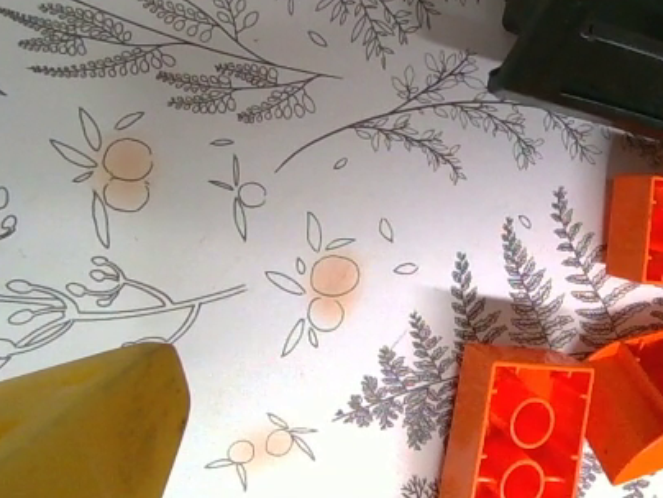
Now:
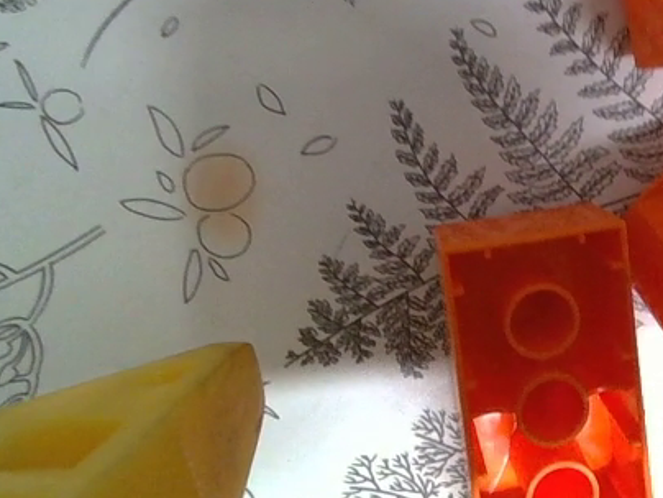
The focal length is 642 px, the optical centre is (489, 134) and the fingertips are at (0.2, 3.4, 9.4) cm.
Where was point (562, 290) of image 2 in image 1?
[548, 404]
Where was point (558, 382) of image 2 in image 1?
[530, 466]
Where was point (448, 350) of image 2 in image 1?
[443, 433]
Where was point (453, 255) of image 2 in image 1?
[499, 366]
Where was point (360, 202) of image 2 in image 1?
[419, 314]
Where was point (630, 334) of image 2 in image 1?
[580, 443]
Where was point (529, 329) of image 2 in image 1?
[523, 426]
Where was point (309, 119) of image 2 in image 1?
[406, 249]
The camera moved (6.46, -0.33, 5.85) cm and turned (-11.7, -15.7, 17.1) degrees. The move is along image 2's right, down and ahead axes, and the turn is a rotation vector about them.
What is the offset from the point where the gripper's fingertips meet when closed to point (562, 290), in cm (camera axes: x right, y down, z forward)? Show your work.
In image 1: (548, 404)
Lens distortion: small
With the camera's turn undone = (548, 404) rotated by (11.7, 15.7, -17.1) degrees = (785, 220)
Parallax in x = 785 - 562 = 223 px
Pixels from centre = 785 - 489 = 296 px
Depth = (focal length · move right - pixels from centre · move ahead) / parallax = (642 · 6.46 - 296 · 5.85) / 223 = (4147.32 - 1731.6) / 223 = 2415.72 / 223 = 10.8 cm
Right of the camera = (x - centre x) · depth / focal length = (562 - 489) · 10.8 / 642 = 1.2 cm
Down from the camera = (y - centre y) · depth / focal length = (290 - 134) · 10.8 / 642 = 2.6 cm
From the fingertips = (right, down, depth) - fingertips = (1.2, 2.6, 10.8) - (0.2, 3.4, 9.4) = (1.0, -0.8, 1.4) cm
Would the fingertips close on that exact spot? no
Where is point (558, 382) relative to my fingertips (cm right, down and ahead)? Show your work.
In image 1: (530, 466)
Lens distortion: small
With the camera's turn undone = (530, 466) rotated by (11.7, 15.7, -17.1) degrees = (781, 281)
Parallax in x = 781 - 558 = 223 px
Pixels from centre = 781 - 489 = 292 px
Depth = (focal length · move right - pixels from centre · move ahead) / parallax = (642 · 6.46 - 292 · 5.85) / 223 = (4147.32 - 1708.2) / 223 = 2439.12 / 223 = 10.9 cm
Right of the camera = (x - centre x) · depth / focal length = (558 - 489) · 10.9 / 642 = 1.2 cm
Down from the camera = (y - centre y) · depth / focal length = (382 - 134) · 10.9 / 642 = 4.2 cm
From the fingertips = (right, down, depth) - fingertips = (1.2, 4.2, 10.9) - (0.2, 3.4, 9.4) = (1.0, 0.8, 1.5) cm
Would the fingertips close on that exact spot? maybe
